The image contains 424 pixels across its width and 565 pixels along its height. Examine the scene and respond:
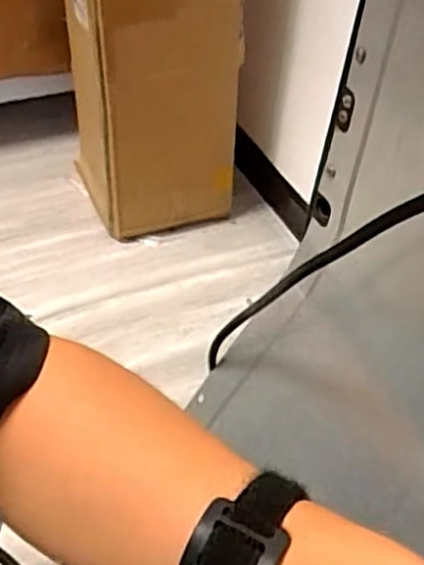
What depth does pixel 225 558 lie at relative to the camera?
267 mm

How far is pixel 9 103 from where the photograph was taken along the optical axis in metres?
1.157

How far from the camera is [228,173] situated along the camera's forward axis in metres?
1.004

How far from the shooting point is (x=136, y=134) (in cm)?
95.5

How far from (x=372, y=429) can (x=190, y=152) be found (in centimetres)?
64.3

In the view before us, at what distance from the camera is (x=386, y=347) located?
380 millimetres

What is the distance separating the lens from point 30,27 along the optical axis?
3.358ft

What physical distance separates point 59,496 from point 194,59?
0.662m

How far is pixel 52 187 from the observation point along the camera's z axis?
3.736ft

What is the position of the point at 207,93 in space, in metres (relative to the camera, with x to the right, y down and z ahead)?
(-0.006, -0.256, 0.883)

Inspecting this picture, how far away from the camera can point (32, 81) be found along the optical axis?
1.108 m

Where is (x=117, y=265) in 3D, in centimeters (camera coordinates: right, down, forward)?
(-14.3, -2.9, 103.3)

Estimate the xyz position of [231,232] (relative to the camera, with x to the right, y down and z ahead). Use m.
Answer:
(0.033, -0.085, 1.107)

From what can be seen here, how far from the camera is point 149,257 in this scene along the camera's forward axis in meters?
1.040

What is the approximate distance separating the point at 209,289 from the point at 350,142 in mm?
650
